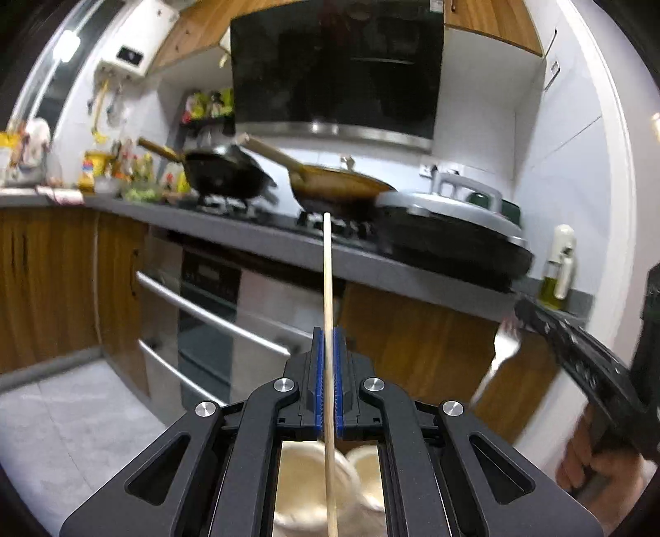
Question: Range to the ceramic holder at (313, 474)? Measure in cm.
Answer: Its depth is about 16.1 cm.

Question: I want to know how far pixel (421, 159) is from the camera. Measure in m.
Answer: About 0.849 m from the camera.

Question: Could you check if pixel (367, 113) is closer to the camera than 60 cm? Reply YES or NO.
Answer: NO.

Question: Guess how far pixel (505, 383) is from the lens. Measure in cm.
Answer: Its depth is about 33.0 cm.

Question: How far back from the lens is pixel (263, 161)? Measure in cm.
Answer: Pixel (263, 161) sits about 105.2 cm away.

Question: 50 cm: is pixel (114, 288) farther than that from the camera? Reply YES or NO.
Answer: YES.

